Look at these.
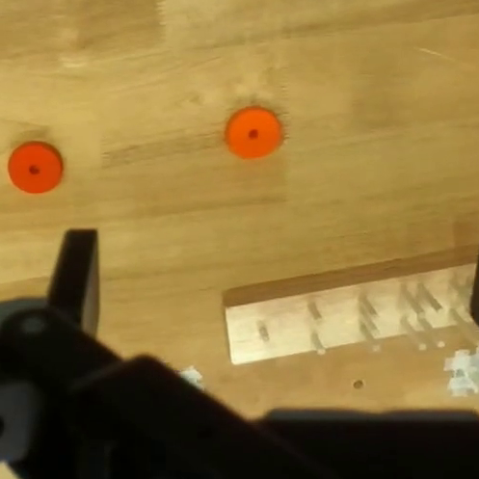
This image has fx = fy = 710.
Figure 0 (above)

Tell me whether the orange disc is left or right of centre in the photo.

Left.

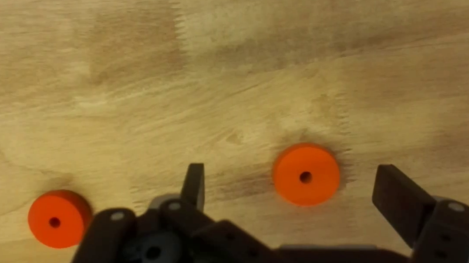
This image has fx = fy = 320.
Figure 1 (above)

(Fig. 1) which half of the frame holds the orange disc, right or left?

Right.

